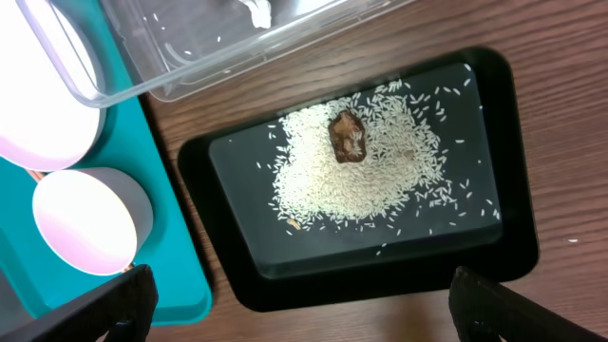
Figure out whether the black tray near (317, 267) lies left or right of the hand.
right

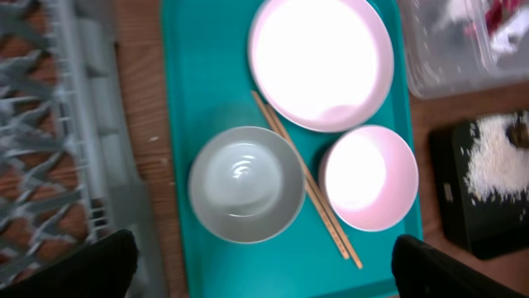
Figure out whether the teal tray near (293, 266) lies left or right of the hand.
right

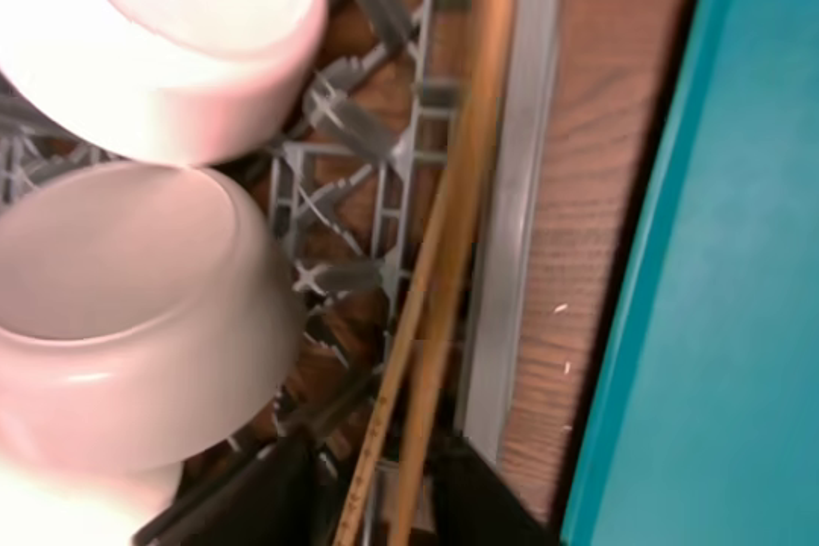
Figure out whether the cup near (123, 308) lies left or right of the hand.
left

